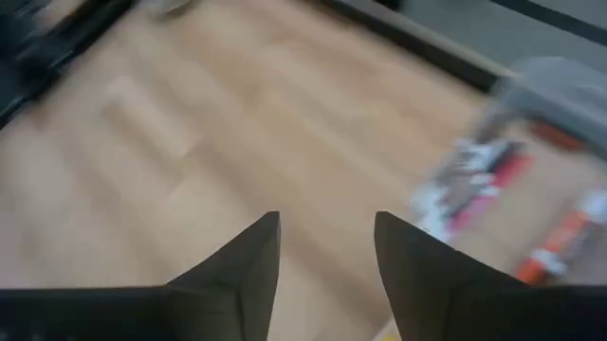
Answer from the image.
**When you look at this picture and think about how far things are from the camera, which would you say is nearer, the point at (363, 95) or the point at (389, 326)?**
the point at (389, 326)

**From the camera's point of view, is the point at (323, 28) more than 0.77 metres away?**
no

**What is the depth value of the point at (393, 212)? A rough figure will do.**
0.32 metres

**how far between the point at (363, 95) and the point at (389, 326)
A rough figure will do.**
0.25 metres

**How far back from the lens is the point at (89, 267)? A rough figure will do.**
0.38 metres

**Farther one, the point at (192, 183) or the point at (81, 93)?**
the point at (81, 93)

